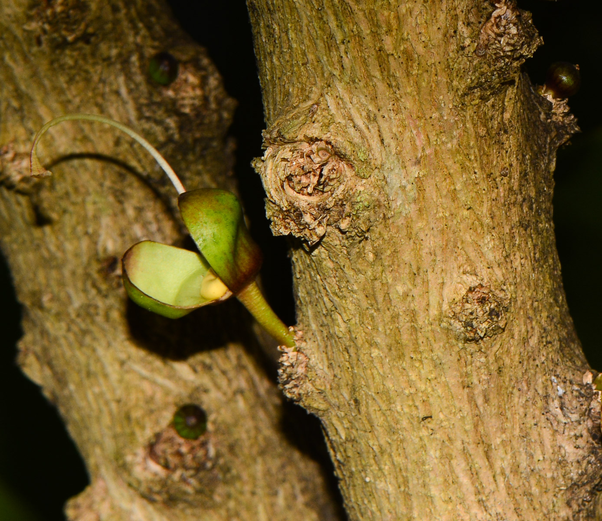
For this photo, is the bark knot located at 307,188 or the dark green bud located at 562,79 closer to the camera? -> It looks like the bark knot is nearer.
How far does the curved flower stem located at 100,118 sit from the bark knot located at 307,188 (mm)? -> approx 56 millimetres
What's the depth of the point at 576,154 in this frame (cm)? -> Close to 22.0 centimetres.
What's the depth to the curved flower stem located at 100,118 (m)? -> 0.172 metres.
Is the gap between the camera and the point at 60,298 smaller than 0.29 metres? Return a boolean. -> true
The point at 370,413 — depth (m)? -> 0.161 metres, roughly.
